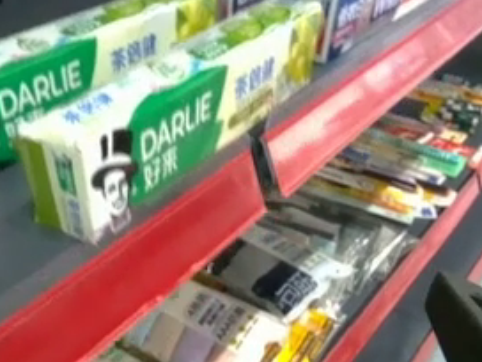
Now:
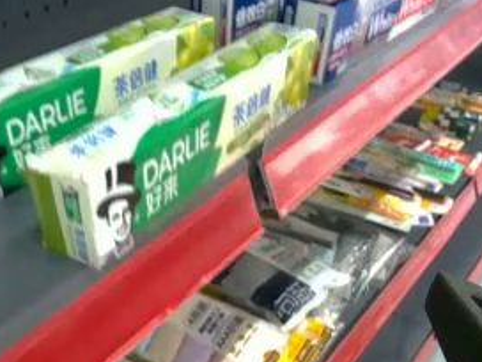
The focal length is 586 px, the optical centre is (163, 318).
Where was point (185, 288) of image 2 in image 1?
[184, 266]
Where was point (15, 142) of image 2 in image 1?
[7, 115]
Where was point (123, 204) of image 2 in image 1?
[119, 176]
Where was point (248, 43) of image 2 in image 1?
[251, 15]
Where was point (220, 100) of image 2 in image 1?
[222, 70]
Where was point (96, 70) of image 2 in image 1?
[92, 41]
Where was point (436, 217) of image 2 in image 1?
[439, 209]
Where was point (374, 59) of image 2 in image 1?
[380, 38]
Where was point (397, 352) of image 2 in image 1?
[396, 350]
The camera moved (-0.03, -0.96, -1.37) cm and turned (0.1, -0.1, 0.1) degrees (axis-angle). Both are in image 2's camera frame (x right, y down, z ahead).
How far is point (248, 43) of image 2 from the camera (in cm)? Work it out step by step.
In image 1: (251, 15)
Lens distortion: small
Corrected for the turn = (251, 15) rotated by (-0.1, 0.1, -0.1) degrees = (251, 16)
Parallax in y = 16 - 43 = -27 px
Pixels from centre = 16 - 318 = -302 px
Depth = (focal length · move down - pixels from centre · move ahead) / parallax = (586 · (-0.96) - (-302) · (-1.37)) / (-27) = (-562.56 - 413.74) / (-27) = -976.3 / (-27) = 36.2 cm
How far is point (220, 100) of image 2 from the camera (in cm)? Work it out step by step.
In image 1: (222, 70)
Lens distortion: small
Corrected for the turn = (222, 70) rotated by (-0.1, 0.1, -0.1) degrees = (223, 71)
Parallax in y = 71 - 100 = -29 px
Pixels from centre = 71 - 318 = -247 px
Depth = (focal length · move down - pixels from centre · move ahead) / parallax = (586 · (-0.96) - (-247) · (-1.37)) / (-29) = (-562.56 - 338.39) / (-29) = -900.95 / (-29) = 31.1 cm
